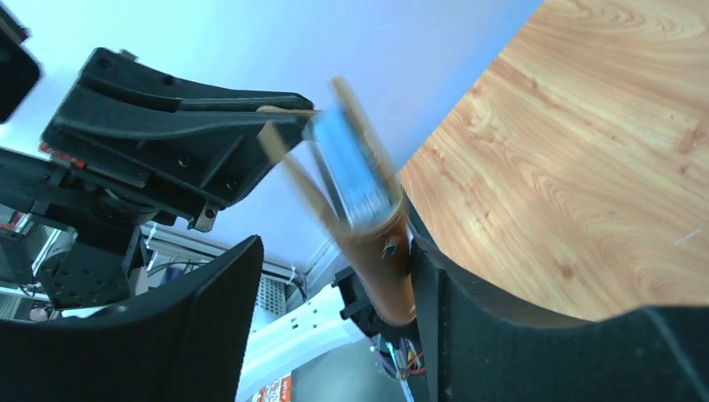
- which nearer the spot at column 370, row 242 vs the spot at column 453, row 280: spot at column 453, row 280
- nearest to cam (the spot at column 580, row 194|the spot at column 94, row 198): spot at column 94, row 198
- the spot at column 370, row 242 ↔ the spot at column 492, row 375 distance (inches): 2.5
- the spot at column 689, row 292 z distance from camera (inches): 11.8
